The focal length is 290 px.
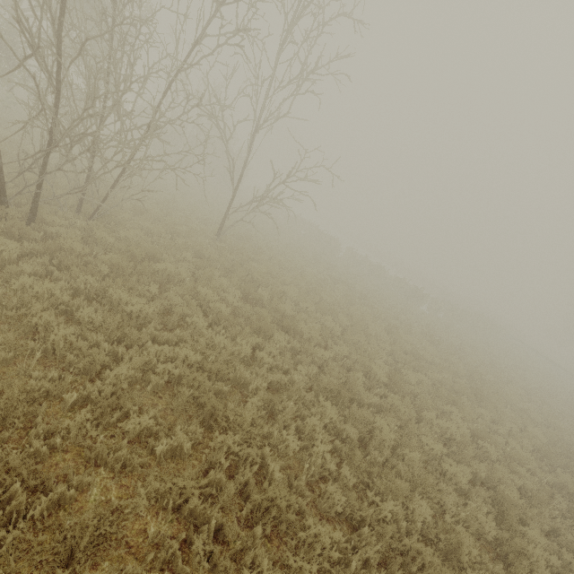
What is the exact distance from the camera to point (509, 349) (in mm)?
28016

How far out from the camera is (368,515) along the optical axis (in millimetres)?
4695

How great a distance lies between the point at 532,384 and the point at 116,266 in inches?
974

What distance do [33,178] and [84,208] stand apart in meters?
1.70

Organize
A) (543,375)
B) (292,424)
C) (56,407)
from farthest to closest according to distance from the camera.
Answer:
(543,375) → (292,424) → (56,407)

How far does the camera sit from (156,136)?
7.90m

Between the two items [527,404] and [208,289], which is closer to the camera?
[208,289]

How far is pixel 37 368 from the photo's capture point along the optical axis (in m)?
4.36

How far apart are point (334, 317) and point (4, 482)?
33.9 ft

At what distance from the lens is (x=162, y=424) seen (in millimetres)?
4656

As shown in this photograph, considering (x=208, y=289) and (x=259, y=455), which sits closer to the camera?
(x=259, y=455)

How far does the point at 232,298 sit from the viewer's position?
889cm

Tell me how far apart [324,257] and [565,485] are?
1791 cm

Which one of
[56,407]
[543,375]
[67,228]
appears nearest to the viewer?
[56,407]

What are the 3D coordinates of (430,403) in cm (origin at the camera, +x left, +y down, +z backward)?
(-445, 361, -893)

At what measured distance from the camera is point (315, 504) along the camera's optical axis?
478cm

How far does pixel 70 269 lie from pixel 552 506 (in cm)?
1343

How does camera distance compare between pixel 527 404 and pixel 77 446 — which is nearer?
pixel 77 446

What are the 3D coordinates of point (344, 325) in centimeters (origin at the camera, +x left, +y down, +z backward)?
(-238, 157, -1180)

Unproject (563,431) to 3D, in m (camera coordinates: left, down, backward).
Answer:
(-13.29, 6.96, -13.79)

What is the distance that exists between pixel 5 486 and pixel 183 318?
4.50 metres

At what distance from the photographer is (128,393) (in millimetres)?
4887
